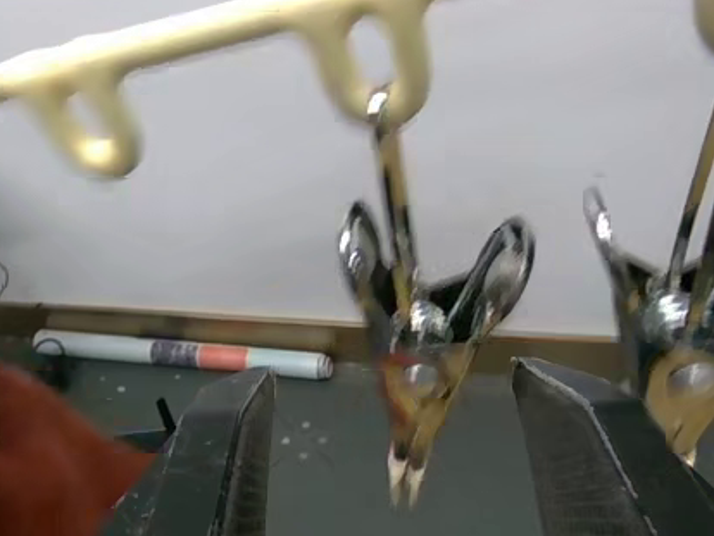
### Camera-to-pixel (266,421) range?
~93 millimeters

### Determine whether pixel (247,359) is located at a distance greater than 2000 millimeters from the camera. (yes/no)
no

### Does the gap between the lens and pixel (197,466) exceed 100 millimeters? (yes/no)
no

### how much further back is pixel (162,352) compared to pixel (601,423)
~1086 millimeters

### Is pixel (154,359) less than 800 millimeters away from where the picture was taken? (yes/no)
no

